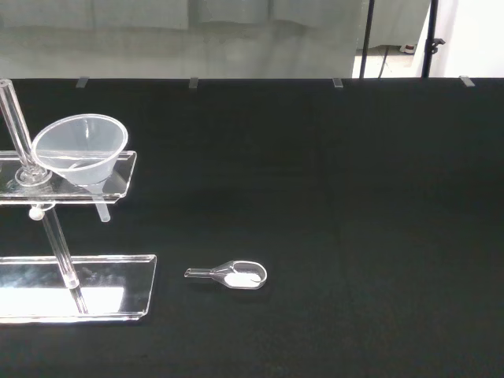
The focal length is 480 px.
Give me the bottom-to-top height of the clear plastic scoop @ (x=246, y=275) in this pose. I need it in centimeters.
2.2 cm

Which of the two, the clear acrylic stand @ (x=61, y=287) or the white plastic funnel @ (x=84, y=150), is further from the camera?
The clear acrylic stand

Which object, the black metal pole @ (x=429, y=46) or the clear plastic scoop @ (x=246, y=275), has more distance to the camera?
The black metal pole

